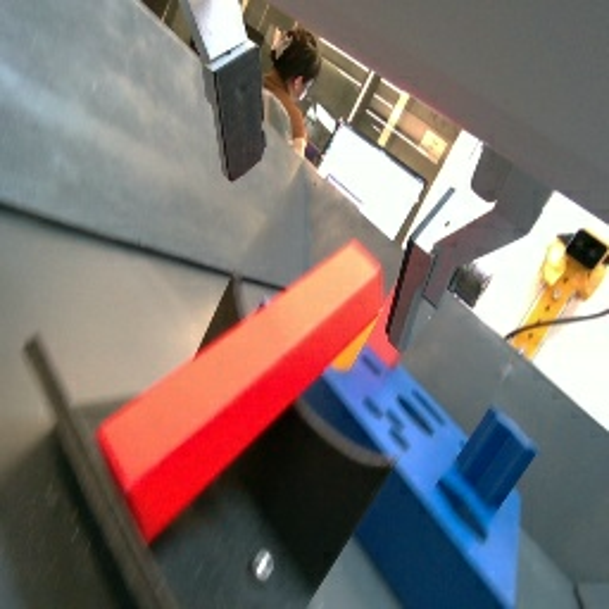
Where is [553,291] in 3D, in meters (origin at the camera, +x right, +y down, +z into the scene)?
(0.399, -0.015, 0.574)

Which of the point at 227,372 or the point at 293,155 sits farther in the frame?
the point at 293,155

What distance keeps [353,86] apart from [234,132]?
400.3 centimetres

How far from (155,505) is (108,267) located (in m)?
0.208

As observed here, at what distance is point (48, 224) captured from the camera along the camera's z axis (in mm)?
286

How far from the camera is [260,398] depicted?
163mm

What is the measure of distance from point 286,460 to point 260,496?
0.077ft

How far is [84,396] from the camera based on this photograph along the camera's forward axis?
19.3 centimetres

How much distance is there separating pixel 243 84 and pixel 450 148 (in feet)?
11.480

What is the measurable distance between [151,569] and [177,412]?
4.3 centimetres

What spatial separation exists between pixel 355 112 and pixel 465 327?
3431 mm

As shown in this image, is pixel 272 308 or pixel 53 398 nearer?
pixel 53 398

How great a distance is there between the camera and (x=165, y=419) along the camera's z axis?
140mm

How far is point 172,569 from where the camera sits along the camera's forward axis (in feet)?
0.491

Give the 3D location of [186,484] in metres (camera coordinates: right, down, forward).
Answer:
(-0.043, 0.052, 0.143)

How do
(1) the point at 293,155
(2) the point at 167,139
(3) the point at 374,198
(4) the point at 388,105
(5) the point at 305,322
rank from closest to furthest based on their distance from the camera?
(5) the point at 305,322
(2) the point at 167,139
(1) the point at 293,155
(3) the point at 374,198
(4) the point at 388,105

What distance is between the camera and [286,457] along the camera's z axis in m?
0.198

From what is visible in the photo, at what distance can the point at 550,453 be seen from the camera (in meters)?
0.497

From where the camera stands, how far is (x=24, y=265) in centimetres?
23.5

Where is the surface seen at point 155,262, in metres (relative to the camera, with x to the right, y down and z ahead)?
(-0.138, -0.030, 0.360)

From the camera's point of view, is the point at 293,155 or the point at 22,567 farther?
the point at 293,155

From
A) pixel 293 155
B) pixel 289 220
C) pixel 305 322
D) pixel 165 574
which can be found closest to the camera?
pixel 165 574

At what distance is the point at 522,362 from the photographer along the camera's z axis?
531 mm
